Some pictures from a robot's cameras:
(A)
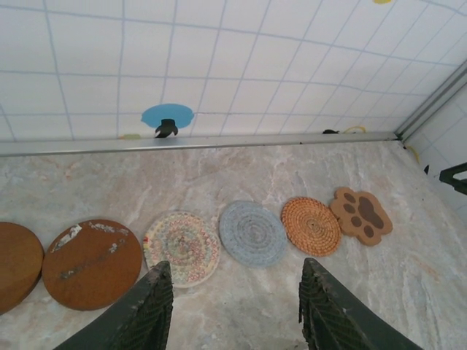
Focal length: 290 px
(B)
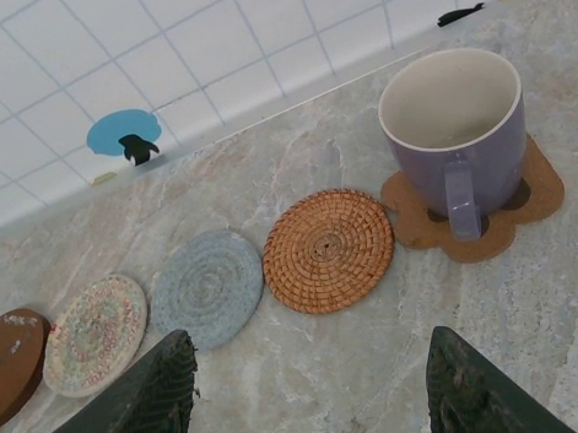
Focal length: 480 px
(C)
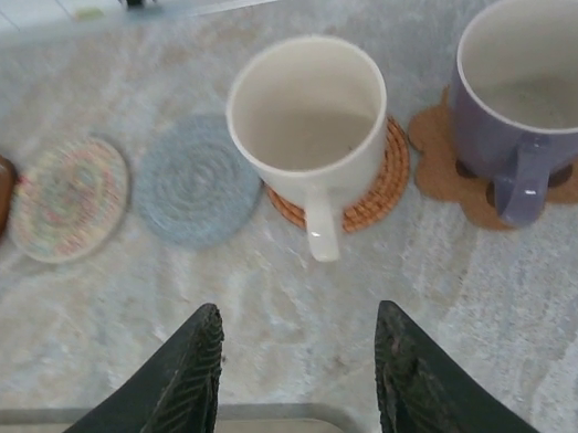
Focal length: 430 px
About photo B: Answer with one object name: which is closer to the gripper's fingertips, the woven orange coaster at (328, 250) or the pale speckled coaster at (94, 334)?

The woven orange coaster

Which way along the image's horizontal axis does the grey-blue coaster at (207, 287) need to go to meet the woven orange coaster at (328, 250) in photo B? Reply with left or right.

Right

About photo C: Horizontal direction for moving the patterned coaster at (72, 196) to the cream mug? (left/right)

Right

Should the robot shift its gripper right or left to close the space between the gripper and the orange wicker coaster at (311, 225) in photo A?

Right

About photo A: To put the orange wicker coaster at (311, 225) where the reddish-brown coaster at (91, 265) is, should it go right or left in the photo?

Left

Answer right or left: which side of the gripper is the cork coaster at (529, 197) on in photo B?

Right

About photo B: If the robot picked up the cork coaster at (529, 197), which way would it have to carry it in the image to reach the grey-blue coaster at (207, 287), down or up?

Down

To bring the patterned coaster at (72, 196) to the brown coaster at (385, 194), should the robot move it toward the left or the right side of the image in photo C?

Right

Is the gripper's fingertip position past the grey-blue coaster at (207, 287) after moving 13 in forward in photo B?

Yes

